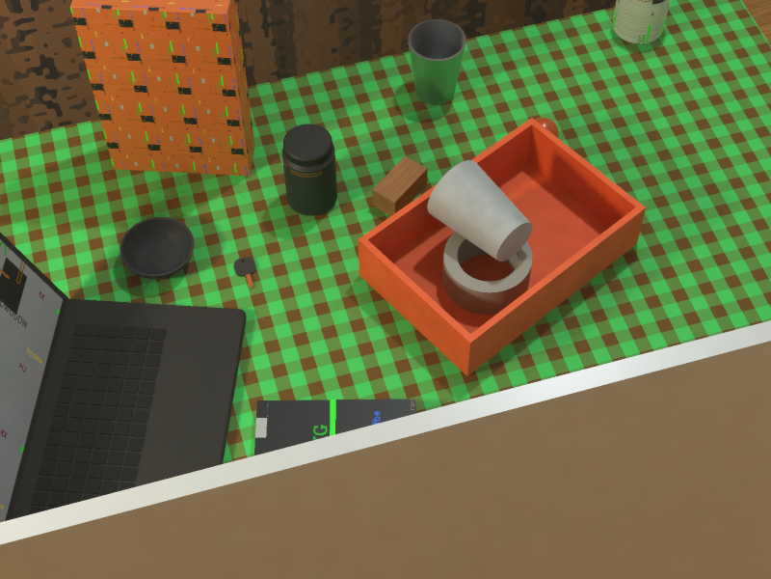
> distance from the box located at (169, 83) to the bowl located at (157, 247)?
0.7ft.
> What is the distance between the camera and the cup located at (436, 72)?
5.8ft.
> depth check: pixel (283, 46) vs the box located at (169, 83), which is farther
Pixel (283, 46).
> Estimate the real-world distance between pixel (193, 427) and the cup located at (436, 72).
1.9ft.
